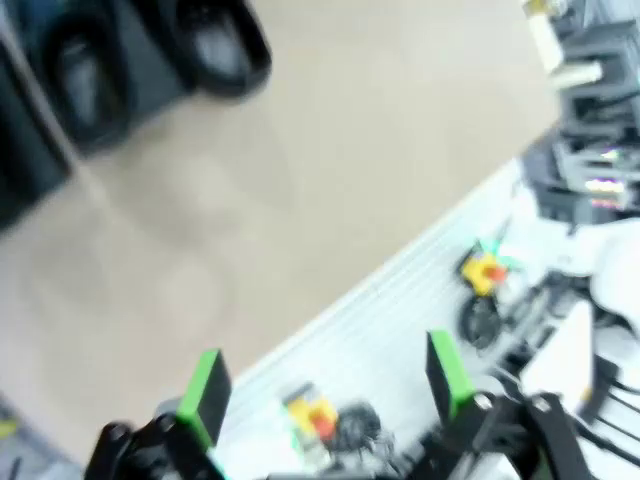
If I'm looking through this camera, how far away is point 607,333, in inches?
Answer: about 75.5 in
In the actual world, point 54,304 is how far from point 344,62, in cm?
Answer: about 49.1 cm
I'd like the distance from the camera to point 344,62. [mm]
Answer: about 454 mm
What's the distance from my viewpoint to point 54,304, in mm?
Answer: about 352 mm
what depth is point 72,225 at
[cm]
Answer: about 34.9 cm
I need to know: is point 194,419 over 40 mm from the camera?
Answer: yes
